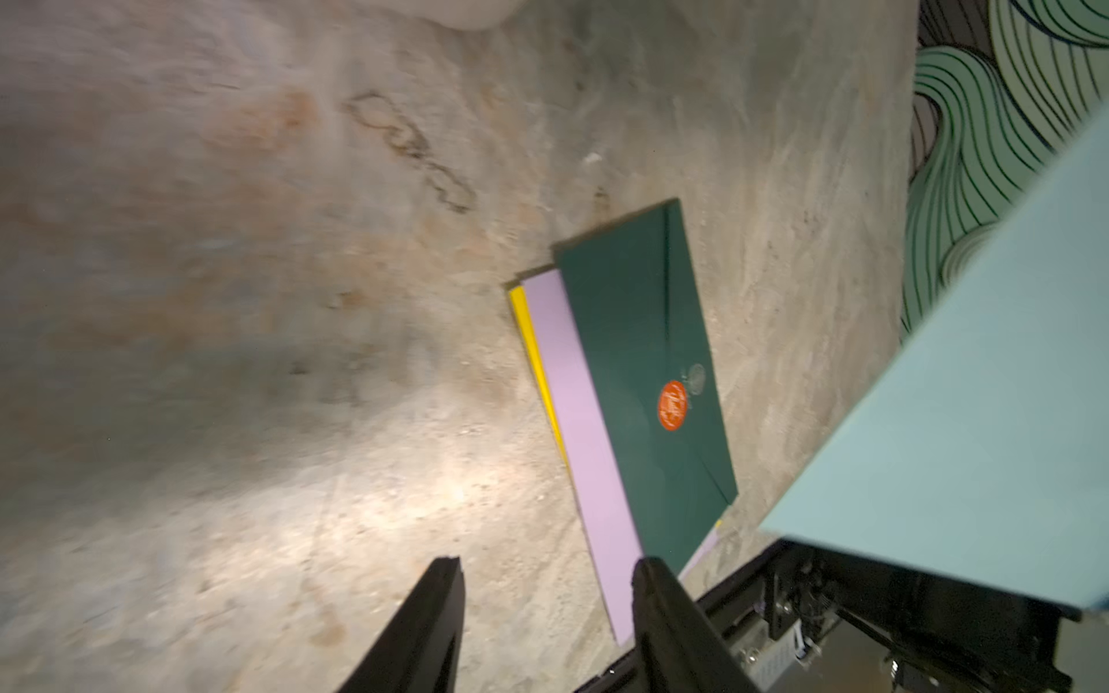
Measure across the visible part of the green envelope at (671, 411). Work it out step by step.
Physical size ≈ 22.1 cm
Opposite edges: (616, 227), (707, 531)
Size in the image = √((707 − 616)² + (531 − 227)²) = 317 px
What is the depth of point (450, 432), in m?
0.18
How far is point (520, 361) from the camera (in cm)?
19.5
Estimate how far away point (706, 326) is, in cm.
27.9
